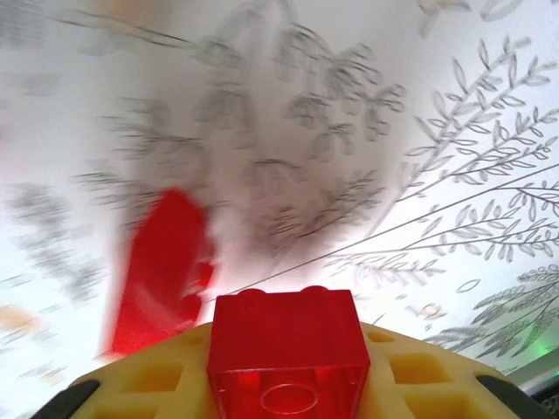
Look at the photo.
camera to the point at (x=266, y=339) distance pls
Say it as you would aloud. Seven centimetres
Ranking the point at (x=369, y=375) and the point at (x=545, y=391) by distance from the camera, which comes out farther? The point at (x=545, y=391)
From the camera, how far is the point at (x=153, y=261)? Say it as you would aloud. Nine centimetres
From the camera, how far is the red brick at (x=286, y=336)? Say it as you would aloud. Seven centimetres
